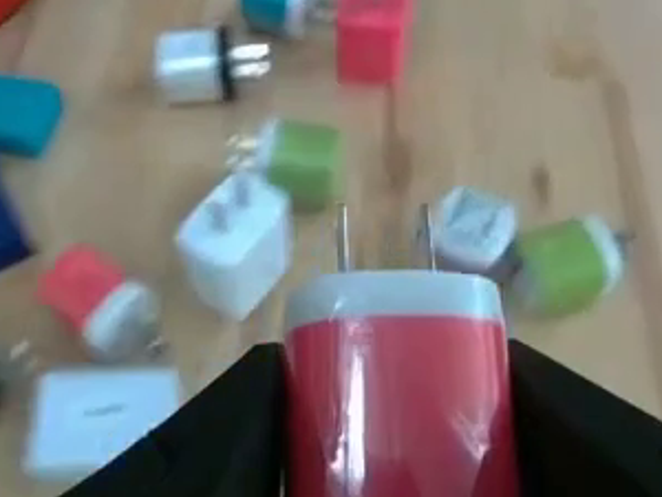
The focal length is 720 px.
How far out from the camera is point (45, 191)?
0.325m

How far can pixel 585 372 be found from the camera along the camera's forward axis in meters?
0.281

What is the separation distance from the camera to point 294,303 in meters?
0.097

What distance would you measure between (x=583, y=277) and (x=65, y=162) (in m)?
0.232

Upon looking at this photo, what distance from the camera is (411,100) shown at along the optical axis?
355 millimetres

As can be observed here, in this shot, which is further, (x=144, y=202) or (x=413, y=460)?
(x=144, y=202)

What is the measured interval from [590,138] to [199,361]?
0.209m

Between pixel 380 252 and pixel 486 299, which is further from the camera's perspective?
pixel 380 252

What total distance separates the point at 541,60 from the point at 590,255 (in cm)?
13.9

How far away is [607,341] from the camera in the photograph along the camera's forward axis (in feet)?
0.946

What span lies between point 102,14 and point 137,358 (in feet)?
0.662

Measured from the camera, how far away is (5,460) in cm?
26.1

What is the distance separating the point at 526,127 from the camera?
1.138 ft

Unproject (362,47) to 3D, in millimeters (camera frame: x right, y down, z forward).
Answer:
(15, -94, 341)

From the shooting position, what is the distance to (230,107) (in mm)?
352

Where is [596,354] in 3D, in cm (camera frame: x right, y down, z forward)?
(10.6, 4.2, 28.5)

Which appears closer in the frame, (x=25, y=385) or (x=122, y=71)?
(x=25, y=385)

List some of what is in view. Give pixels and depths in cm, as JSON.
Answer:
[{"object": "red plug-shaped block", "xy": [402, 440], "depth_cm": 8.5}]
